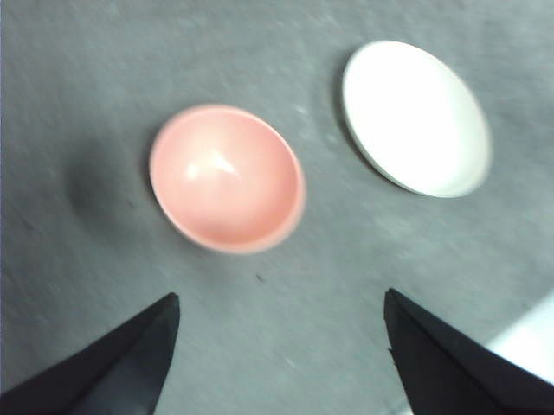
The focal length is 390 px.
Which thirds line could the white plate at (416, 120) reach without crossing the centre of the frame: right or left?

Right

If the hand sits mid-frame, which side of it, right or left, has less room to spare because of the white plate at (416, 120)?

Right

